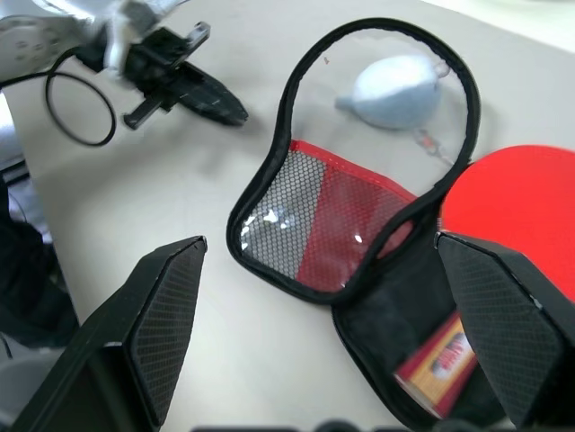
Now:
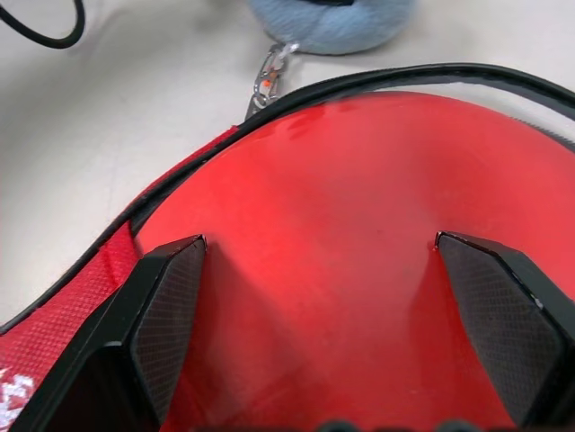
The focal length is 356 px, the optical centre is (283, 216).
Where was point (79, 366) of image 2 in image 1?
on the gripper
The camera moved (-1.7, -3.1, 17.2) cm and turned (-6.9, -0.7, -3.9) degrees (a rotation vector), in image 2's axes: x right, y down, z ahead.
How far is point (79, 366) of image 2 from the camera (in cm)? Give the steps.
Match in image 1: it moves with the camera, so can't triangulate
Estimated depth ≈ 5.5 cm
